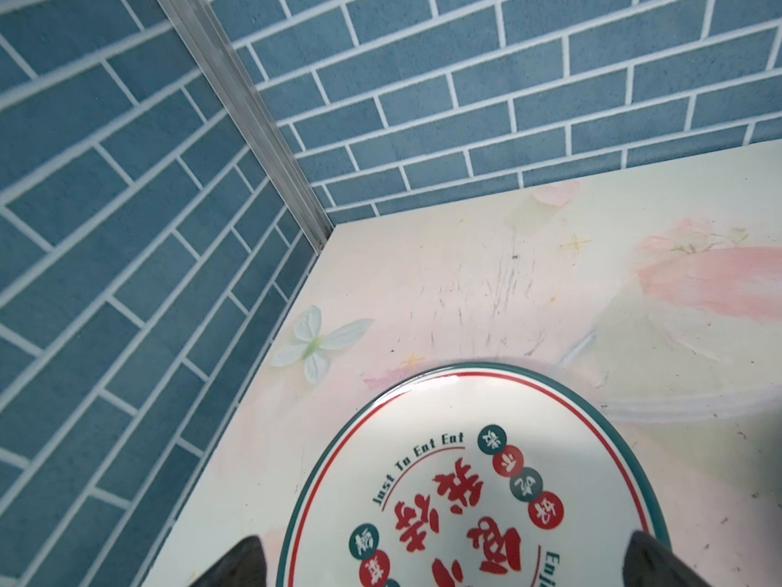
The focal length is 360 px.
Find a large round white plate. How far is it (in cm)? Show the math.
Pixel: (475, 501)
Edges: (299, 498), (654, 498)
Span in the image = 654 - 299 = 355 px
Physical span ≈ 19.8 cm
Depth = focal length * physical span / span in the image = 360 * 19.8 / 355 = 20.1 cm
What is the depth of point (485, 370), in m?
0.246
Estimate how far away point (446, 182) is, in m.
0.503
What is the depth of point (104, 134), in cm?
33.1
